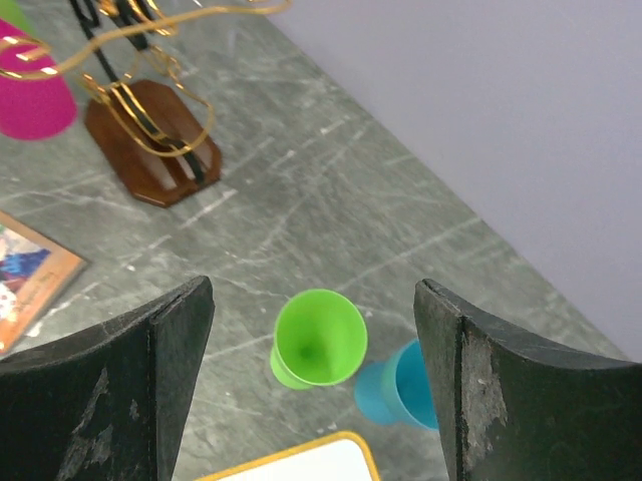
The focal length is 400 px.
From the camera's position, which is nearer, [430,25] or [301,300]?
[301,300]

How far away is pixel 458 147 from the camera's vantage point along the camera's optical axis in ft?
1.926

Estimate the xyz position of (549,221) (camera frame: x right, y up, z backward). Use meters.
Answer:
(0.307, 0.022, -0.544)

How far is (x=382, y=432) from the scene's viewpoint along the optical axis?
0.477 meters

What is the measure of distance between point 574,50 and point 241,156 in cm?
44.0

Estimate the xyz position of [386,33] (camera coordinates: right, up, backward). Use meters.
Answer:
(0.083, 0.293, -0.563)

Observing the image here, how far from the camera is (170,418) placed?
10.6cm

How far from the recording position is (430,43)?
1.712 ft

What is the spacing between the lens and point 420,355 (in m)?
0.402

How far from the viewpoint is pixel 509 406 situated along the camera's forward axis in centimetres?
7.6

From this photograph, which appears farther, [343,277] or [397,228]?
[397,228]

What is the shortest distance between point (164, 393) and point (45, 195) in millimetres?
546

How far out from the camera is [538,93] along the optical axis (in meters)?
0.455

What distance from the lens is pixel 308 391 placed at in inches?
18.96

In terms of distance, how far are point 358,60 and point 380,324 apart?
0.416 m

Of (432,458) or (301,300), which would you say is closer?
(301,300)

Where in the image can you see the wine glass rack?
(150, 150)

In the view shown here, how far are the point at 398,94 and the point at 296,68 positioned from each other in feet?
0.653
